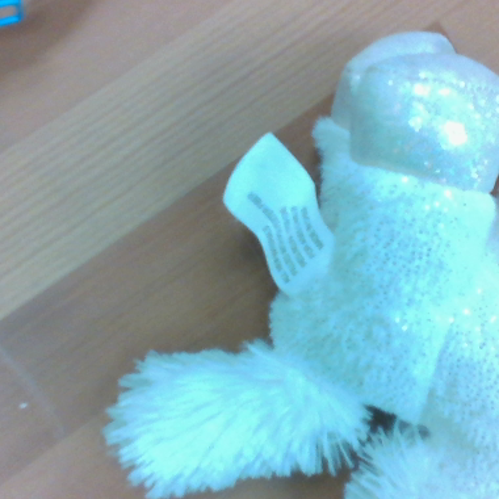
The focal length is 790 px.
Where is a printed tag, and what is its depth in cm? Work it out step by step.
Position in the image: (280, 216)
Edges: (252, 232), (315, 190)
Apparent size = √((315 - 252)² + (232 - 190)²) = 76 px
True size ≈ 2.6 cm
Distance from the camera = focal length × true size / apparent size = 790 × 2.6 / 76 = 27.0 cm
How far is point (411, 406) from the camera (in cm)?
26.5
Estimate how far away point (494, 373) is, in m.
0.25
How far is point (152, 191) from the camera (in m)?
0.30
